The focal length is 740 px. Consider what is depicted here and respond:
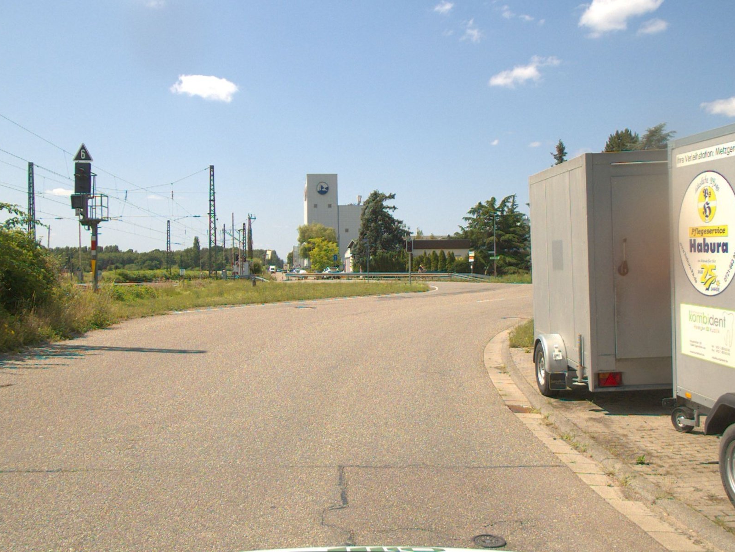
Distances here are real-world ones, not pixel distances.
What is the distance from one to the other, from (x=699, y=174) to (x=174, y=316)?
646 inches

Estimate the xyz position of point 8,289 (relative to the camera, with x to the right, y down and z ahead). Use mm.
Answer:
(-7256, 251, 14791)

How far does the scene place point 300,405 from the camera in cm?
815

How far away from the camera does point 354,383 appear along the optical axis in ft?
31.7

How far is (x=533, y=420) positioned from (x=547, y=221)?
9.46ft

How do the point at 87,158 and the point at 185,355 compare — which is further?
the point at 87,158

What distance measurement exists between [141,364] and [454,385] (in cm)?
469

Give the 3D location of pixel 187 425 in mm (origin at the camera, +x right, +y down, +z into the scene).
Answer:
(-1706, 1350, 7005)

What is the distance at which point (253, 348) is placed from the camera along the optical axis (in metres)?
13.2

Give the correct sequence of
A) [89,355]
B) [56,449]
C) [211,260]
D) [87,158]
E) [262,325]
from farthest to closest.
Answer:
[211,260], [87,158], [262,325], [89,355], [56,449]

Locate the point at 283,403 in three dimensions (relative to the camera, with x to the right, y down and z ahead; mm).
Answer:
(-936, 1341, 8209)

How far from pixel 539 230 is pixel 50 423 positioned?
6.43 m

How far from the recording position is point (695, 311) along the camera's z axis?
562 centimetres

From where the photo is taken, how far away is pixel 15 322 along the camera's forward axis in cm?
1334

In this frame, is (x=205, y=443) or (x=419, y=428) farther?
(x=419, y=428)

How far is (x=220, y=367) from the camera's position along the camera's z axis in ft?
35.6

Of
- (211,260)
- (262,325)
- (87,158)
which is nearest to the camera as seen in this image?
(262,325)

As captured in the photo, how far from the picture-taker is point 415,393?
29.7ft

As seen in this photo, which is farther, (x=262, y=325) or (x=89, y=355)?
(x=262, y=325)

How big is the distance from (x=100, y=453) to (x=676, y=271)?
539 cm

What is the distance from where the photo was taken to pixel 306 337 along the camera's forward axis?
15079mm

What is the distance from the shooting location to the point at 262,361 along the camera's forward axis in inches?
454

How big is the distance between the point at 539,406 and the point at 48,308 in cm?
1082
